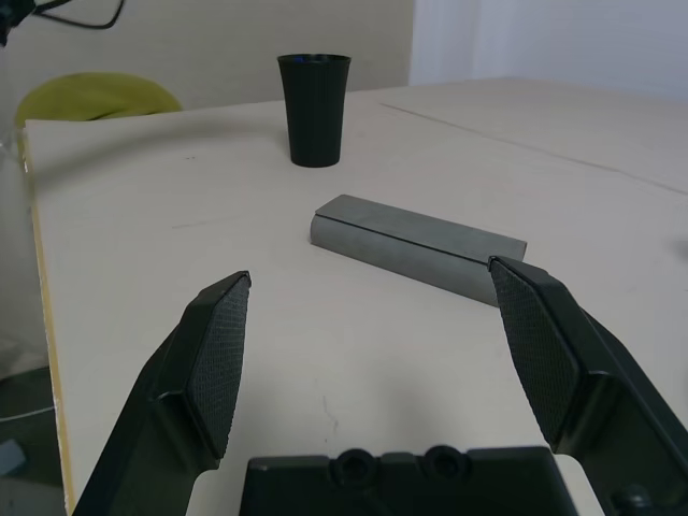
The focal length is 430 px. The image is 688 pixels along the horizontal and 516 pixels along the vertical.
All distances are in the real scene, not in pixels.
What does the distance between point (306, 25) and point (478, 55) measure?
0.512 metres

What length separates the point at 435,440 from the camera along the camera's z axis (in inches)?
8.11

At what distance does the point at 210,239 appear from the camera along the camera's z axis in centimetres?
35.1

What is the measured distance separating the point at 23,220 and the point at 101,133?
0.598m

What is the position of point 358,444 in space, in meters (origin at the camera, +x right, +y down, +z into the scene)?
(0.010, 0.089, 0.200)

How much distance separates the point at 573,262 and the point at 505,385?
167mm

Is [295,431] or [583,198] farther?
[583,198]

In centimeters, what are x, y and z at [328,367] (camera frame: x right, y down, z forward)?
(-0.6, 6.2, 24.0)

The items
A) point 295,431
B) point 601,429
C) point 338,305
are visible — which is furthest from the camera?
point 338,305

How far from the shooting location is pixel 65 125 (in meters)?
0.612

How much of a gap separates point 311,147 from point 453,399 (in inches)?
13.21

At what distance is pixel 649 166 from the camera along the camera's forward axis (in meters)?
0.561

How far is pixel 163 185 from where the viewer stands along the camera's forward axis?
0.440 m

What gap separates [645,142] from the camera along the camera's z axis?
64.3cm

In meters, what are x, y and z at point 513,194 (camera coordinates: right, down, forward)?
(0.191, -0.069, 0.461)

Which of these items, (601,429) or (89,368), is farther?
(89,368)

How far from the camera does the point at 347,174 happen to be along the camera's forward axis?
48.3cm

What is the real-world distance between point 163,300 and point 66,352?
0.063 m

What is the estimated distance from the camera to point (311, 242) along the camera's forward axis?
1.152 feet

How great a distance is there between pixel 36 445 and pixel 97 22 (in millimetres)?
953

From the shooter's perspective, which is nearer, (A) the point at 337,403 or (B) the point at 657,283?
(A) the point at 337,403

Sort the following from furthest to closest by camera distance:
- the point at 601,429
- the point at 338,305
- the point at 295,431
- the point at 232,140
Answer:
the point at 232,140, the point at 338,305, the point at 295,431, the point at 601,429

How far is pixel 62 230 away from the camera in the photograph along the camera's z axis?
13.98 inches
